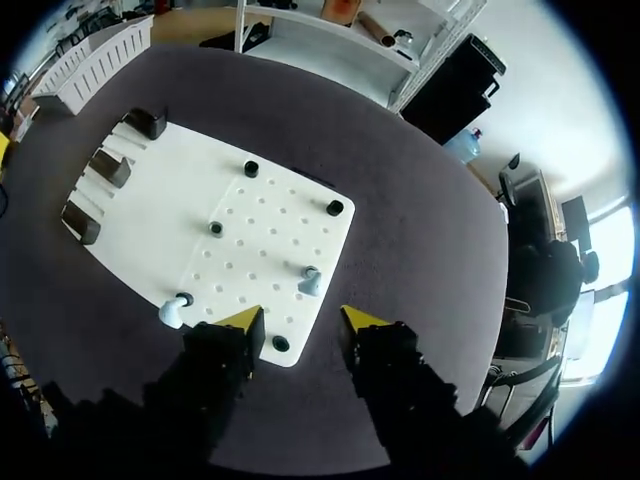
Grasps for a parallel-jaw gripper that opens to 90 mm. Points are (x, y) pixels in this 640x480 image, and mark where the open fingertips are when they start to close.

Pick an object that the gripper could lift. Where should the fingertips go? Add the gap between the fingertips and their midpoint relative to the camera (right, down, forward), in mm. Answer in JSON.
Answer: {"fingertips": [[160, 299], [204, 313]], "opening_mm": 39, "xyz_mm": [-94, 55, 130]}

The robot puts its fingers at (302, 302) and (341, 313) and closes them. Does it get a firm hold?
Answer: No

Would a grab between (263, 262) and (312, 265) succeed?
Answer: No

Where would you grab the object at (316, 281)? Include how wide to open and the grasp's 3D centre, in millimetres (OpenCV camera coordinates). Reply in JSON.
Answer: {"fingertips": [[279, 283], [325, 288]], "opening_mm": 36, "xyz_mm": [-4, 40, 158]}

